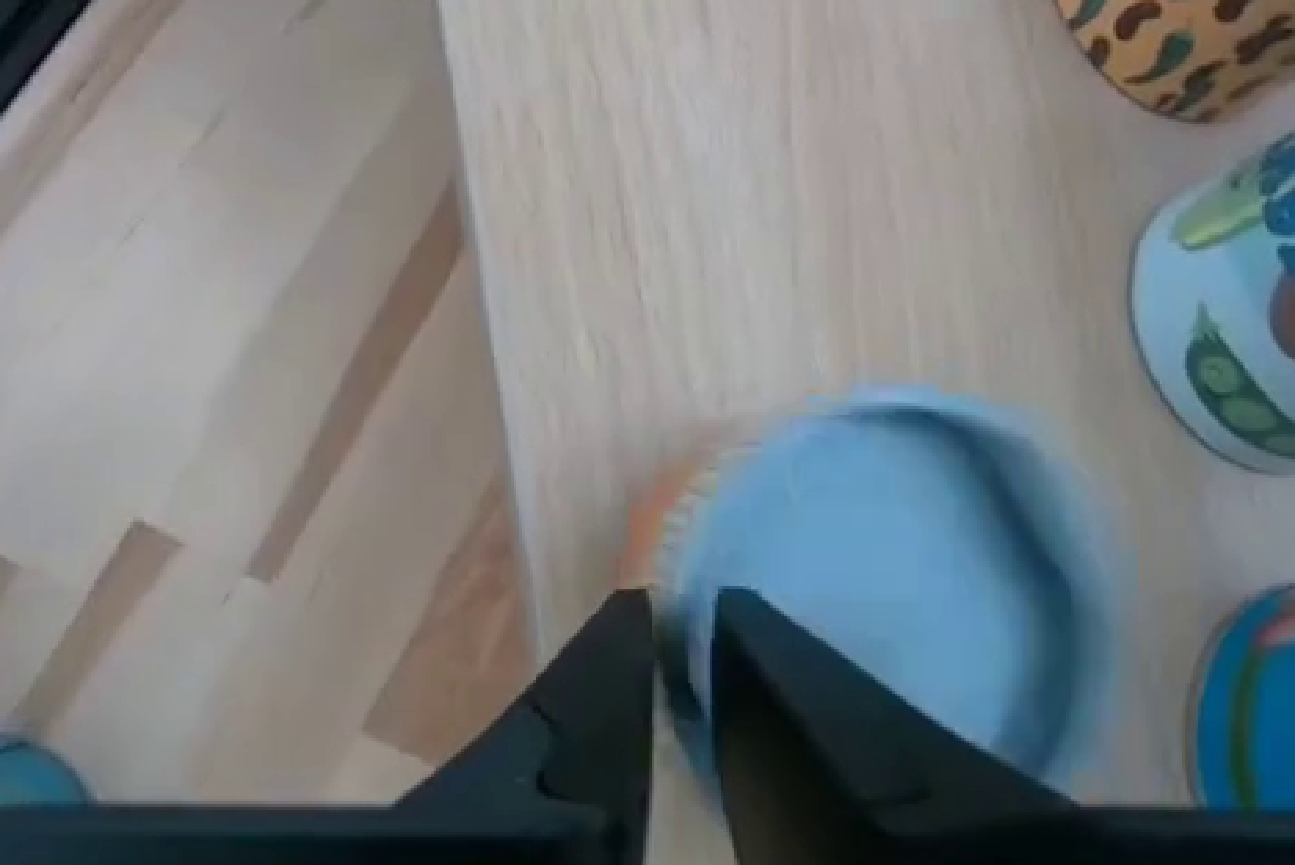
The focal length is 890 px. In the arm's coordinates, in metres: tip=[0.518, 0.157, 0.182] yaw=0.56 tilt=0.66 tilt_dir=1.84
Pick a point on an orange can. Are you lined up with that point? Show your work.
Orange can: at (666, 540)
Where the gripper would land if lowered straight down: (510, 684)
Gap right in the picture ≈ -0.001 m
Gap up in the picture ≈ 0.012 m
Picture right, in the arm's axes = (cos(yaw), sin(yaw)) = (cos(0.56), sin(0.56)) = (0.847, 0.531)
Picture up, in the arm's axes = (-sin(yaw), cos(yaw)) = (-0.531, 0.847)
Move = gap right · picture right + gap up · picture up = -0.001 · (0.847, 0.531) + 0.012 · (-0.531, 0.847) = (-0.007, 0.010) m
Goal = tip + move = (0.518, 0.157) + (-0.007, 0.010) = (0.511, 0.167) m
Length of the move = √((-0.007)² + 0.010²) = 0.012 m
Lined up (within 0.02 m)? 0.012 < 0.02, so yes
